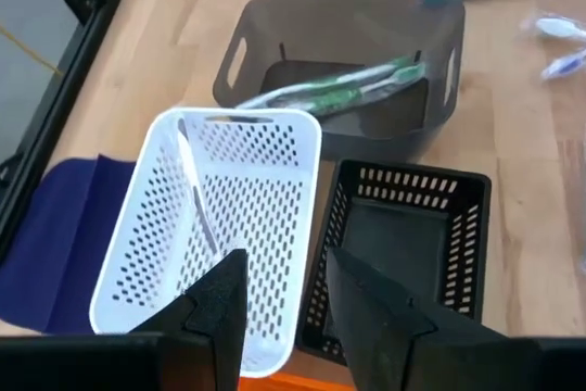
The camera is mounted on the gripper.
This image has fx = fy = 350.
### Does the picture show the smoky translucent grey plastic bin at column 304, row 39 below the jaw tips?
No

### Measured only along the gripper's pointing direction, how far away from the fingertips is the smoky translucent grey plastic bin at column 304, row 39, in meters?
0.316 meters

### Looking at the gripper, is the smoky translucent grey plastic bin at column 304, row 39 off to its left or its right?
Right

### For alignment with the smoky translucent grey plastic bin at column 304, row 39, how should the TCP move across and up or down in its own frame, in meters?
Right 0.044 meters, then up 0.088 meters

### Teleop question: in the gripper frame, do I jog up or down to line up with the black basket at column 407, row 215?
Down

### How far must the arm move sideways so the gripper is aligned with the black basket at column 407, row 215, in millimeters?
Right 125 millimeters

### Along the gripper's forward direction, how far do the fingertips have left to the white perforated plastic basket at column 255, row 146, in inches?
8.9 inches

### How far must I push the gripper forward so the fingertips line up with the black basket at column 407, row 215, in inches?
7.4 inches

